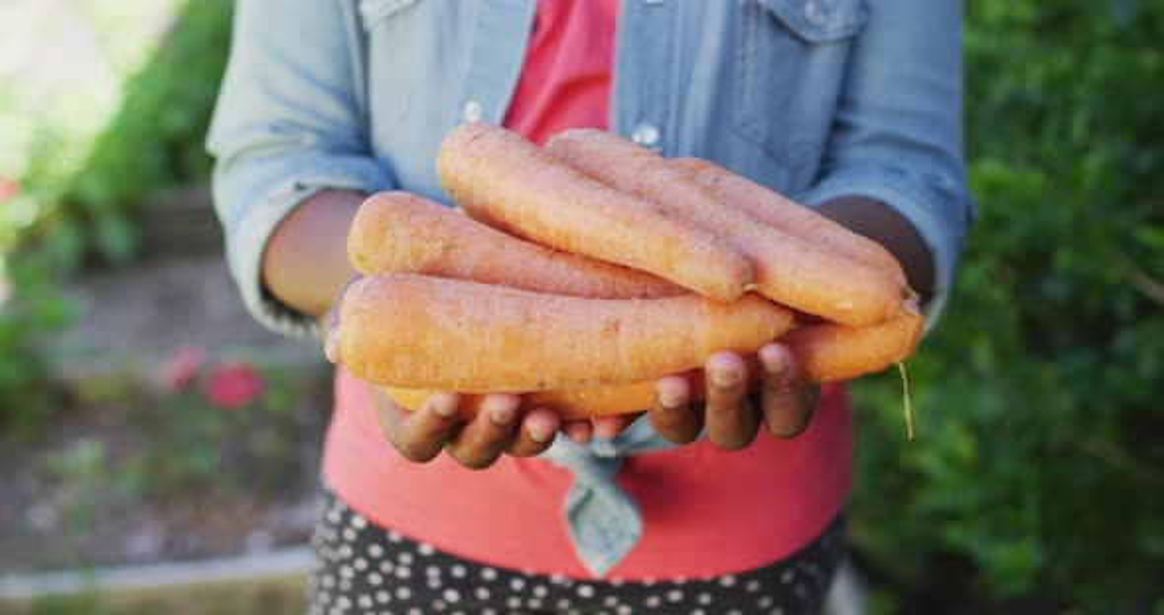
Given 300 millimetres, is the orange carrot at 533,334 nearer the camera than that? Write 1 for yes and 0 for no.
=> 0
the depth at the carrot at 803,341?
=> 706 millimetres
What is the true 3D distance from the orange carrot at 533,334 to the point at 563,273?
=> 35 millimetres
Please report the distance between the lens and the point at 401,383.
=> 701 millimetres
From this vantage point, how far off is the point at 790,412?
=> 677 millimetres
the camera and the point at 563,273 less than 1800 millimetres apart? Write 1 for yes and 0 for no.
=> 1
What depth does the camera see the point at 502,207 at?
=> 730 millimetres
